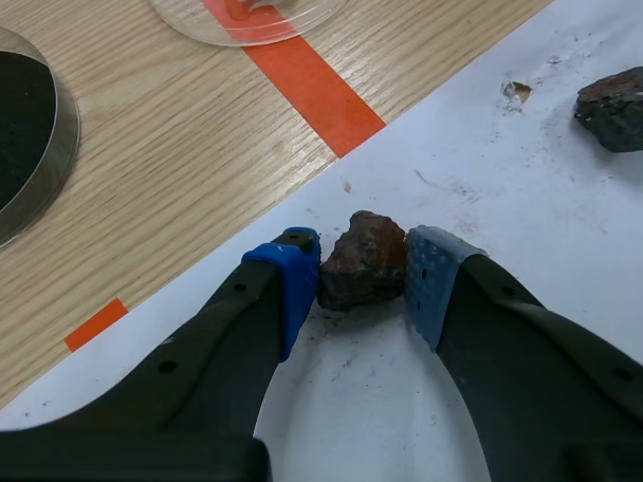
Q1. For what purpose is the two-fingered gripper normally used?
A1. It is normally used to grasp and hold objects.

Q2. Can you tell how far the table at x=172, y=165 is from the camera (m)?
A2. 0.139

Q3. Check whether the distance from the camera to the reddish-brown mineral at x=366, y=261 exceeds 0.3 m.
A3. no

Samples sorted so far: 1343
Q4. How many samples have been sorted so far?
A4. A total of 1343 samples have been sorted so far.

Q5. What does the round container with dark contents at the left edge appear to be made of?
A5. The round container's wall appears to be made of metal.

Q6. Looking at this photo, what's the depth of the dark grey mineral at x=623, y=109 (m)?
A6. 0.119

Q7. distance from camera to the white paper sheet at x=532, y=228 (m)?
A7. 0.124

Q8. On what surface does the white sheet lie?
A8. A light wood-grain tabletop

